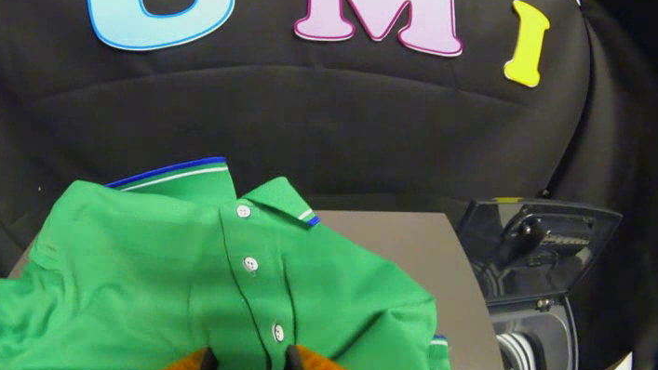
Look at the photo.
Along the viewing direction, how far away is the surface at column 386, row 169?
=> About 30.4 in.
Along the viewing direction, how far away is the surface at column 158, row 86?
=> About 20.4 in.
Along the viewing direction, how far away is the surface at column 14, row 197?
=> About 20.3 in.
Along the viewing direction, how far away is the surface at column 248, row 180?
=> About 28.1 in.
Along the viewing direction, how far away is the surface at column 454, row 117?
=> About 28.0 in.
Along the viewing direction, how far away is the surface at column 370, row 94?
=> About 25.1 in.
